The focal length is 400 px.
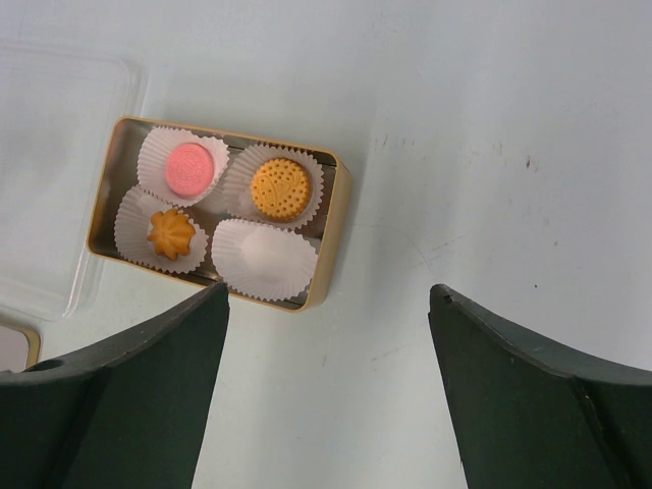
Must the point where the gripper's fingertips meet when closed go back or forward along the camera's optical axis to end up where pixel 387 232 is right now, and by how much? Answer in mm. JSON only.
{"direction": "forward", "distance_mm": 157}

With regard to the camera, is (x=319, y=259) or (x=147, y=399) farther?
(x=319, y=259)

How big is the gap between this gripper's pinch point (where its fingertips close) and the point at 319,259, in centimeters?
12.6

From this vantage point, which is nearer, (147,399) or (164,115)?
(147,399)

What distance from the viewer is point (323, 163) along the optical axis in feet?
0.95

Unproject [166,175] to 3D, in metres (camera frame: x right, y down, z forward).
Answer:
(-0.141, -0.061, 0.341)

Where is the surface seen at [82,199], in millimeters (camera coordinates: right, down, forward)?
(-236, -45, 375)

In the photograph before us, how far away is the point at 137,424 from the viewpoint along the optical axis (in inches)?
3.16

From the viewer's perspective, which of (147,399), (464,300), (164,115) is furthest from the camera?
(164,115)

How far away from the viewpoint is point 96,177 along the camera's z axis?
37.3 cm

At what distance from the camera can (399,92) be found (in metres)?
0.31

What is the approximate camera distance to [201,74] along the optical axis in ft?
1.16

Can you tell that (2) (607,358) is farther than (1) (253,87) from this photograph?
No

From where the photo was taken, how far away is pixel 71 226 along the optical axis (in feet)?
1.23

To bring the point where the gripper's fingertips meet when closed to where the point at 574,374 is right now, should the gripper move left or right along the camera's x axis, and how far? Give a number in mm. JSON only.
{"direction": "right", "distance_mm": 42}

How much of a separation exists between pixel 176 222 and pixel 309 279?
5.15 inches

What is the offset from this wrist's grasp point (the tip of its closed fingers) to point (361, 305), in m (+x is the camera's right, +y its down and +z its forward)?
(0.025, 0.028, 0.158)

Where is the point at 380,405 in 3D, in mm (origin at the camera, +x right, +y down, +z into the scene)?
(38, 120, 300)

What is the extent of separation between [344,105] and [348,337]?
185mm

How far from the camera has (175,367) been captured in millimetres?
99

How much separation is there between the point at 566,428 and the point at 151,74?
0.41m

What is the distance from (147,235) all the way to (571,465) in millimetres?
346

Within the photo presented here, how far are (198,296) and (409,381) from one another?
0.21 meters

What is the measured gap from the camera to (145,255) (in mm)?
333

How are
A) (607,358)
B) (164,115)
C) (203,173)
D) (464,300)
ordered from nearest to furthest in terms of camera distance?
(464,300)
(607,358)
(203,173)
(164,115)

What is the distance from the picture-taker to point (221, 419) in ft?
1.08

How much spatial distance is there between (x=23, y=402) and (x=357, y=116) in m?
0.30
